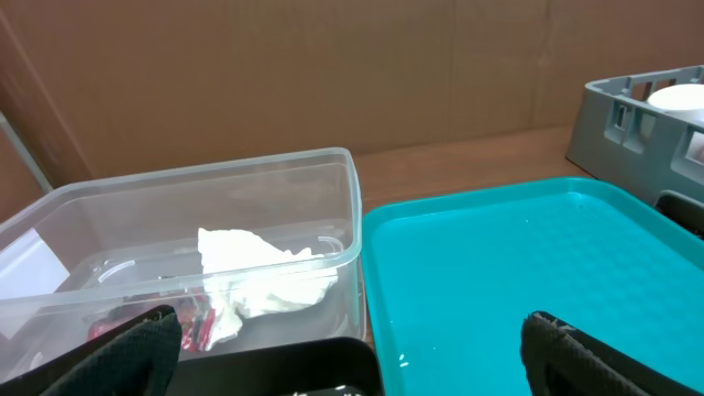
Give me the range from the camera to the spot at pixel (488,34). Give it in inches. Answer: 21.1 inches
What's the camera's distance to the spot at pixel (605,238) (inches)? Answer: 14.0 inches
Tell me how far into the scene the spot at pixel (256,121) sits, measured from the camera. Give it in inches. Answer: 23.3 inches
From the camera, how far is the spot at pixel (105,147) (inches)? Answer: 24.1 inches
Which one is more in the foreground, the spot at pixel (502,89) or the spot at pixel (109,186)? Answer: the spot at pixel (109,186)
